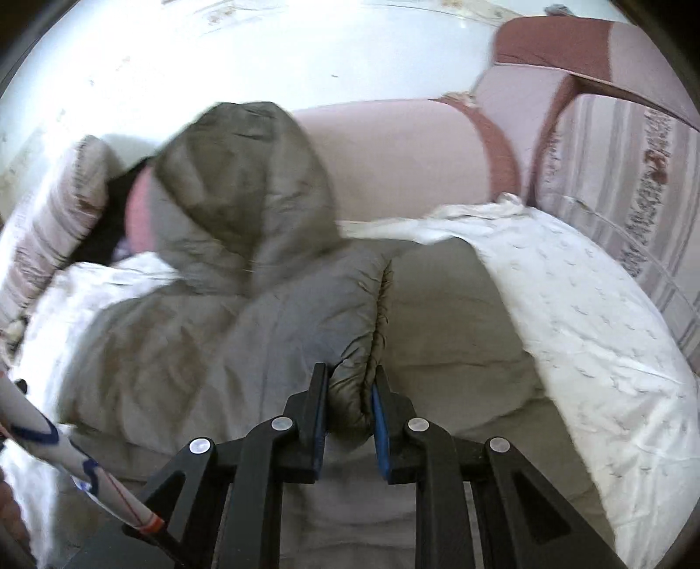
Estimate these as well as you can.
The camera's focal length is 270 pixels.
Input: the depth at the olive-grey hooded padded jacket at 246,279 (centimeters)?
Output: 32.4 cm
Input: Which object, point 337,161 or point 277,268, has more distance to the camera?
Output: point 337,161
Input: Give me the range from the camera to point 495,111. Measure in centimeters.
Output: 45.9 cm
Input: I need to know which is nearer the camera, point 429,506 or point 557,367.
Output: point 429,506
Input: How much distance separates the camera from point 362,202 (centimeters)?
Output: 41.8 cm
Input: how far away is point 366,159 from point 337,161
Measure in centimeters.
Output: 4.8 cm
Input: Please report the distance between the lens and point 366,159. Measure in centimeters.
Output: 39.5 cm
